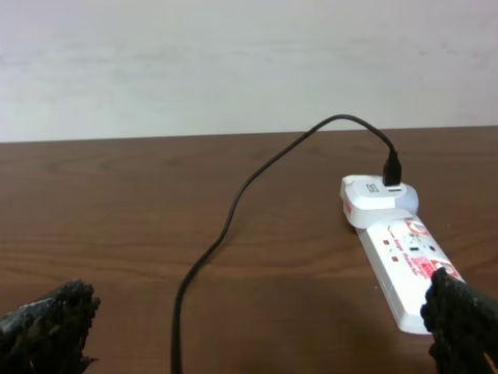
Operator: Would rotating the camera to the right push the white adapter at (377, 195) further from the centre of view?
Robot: no
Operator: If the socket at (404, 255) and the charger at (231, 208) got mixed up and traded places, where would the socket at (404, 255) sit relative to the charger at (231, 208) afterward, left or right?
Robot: left
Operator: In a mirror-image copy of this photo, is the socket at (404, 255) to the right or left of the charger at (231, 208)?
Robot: left
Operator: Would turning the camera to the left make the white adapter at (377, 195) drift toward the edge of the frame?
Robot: yes
